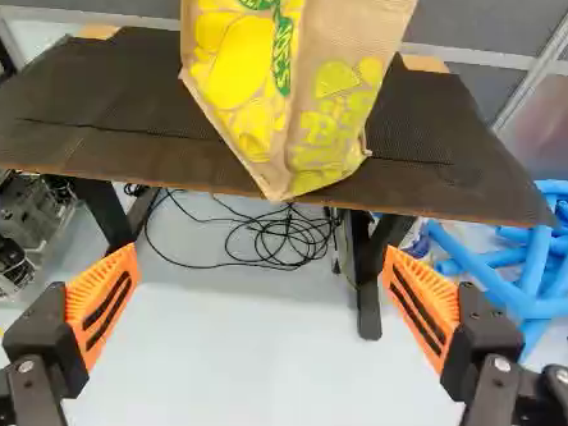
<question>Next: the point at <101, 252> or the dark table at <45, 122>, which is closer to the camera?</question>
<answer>The dark table at <45, 122>, I think.</answer>
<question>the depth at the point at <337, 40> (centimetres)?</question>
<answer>The camera is 30.3 cm from the point at <337, 40>.</answer>
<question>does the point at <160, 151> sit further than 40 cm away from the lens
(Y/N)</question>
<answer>Y</answer>
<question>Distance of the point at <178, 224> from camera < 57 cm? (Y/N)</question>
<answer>N</answer>
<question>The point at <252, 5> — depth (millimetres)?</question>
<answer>It's roughly 449 mm from the lens.</answer>
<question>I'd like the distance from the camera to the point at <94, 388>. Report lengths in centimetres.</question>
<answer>The depth is 82.9 cm.</answer>
